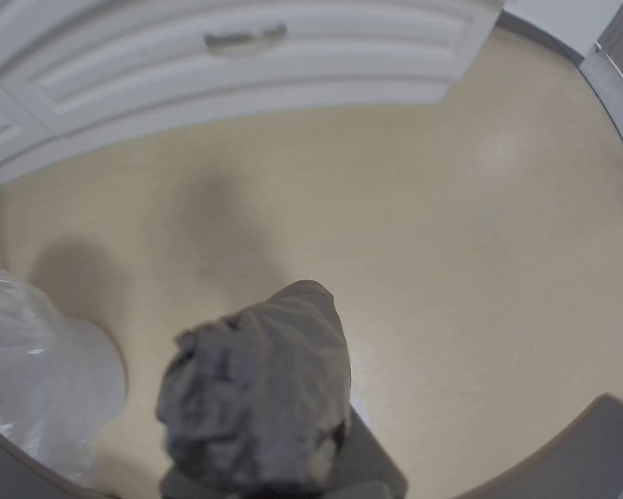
> Could you estimate how far the spot at pixel (150, 148) is from the camera in meters? Return JSON.
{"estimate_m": 0.348}
> I want to know how far the spot at pixel (301, 154) is from the camera. (in meters) Return JSON.
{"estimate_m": 0.375}
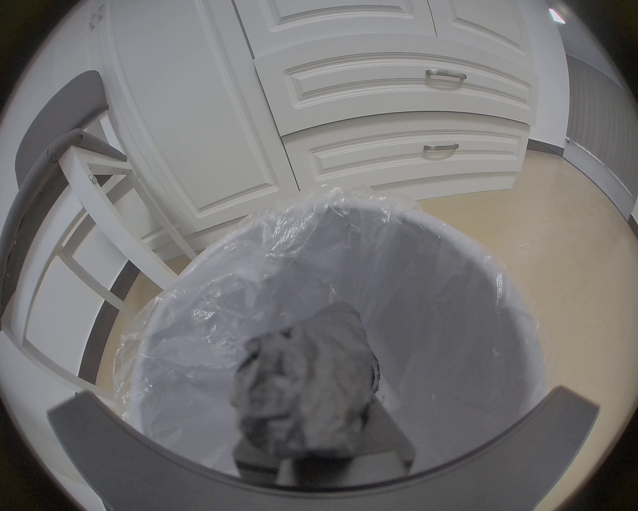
> Could you estimate how far the spot at pixel (221, 144) is from the camera in meters? Return JSON.
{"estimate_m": 0.340}
> I want to know how far the spot at pixel (354, 220) is from the camera. (in meters) Return JSON.
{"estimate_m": 0.120}
